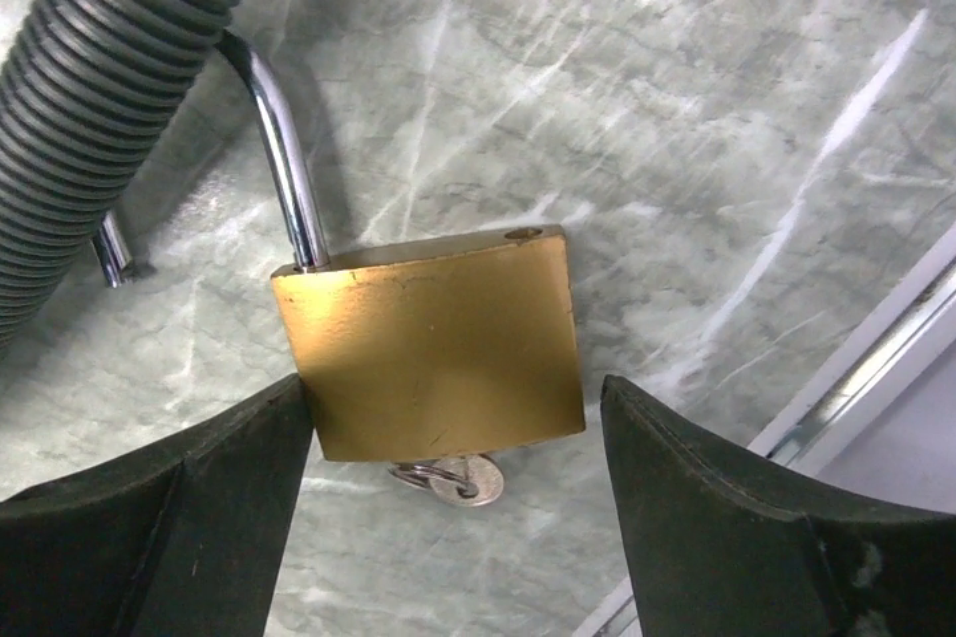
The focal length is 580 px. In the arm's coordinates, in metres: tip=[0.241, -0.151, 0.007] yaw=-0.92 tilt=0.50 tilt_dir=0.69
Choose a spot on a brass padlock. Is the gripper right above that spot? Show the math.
Brass padlock: at (436, 345)
Going straight down, the gripper lands at: (455, 388)
Error right in the image ≈ -0.003 m
Error up in the image ≈ 0.020 m
Image right, in the arm's axes = (cos(yaw), sin(yaw)) = (cos(-0.92), sin(-0.92)) = (0.606, -0.796)
Image up, in the arm's axes = (-sin(yaw), cos(yaw)) = (0.796, 0.606)
Move = error right × image right + error up × image up = -0.003 × (0.606, -0.796) + 0.020 × (0.796, 0.606) = (0.014, 0.015) m
New position = tip + move = (0.241, -0.151) + (0.014, 0.015) = (0.255, -0.136) m
Distance to move = √(0.014² + 0.015²) = 0.021 m
Lined up (within 0.02 m)? 0.021 ≥ 0.02, so no
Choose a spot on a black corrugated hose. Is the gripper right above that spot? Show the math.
Black corrugated hose: at (24, 173)
Going straight down, the gripper lands at: (455, 388)
Error right in the image ≈ -0.074 m
Error up in the image ≈ 0.060 m
Image right, in the arm's axes = (cos(yaw), sin(yaw)) = (cos(-0.92), sin(-0.92)) = (0.606, -0.796)
Image up, in the arm's axes = (-sin(yaw), cos(yaw)) = (0.796, 0.606)
Move = error right × image right + error up × image up = -0.074 × (0.606, -0.796) + 0.060 × (0.796, 0.606) = (0.003, 0.095) m
New position = tip + move = (0.241, -0.151) + (0.003, 0.095) = (0.244, -0.056) m
Distance to move = √(0.003² + 0.095²) = 0.095 m
Lined up (within 0.02 m)? 0.095 ≥ 0.02, so no
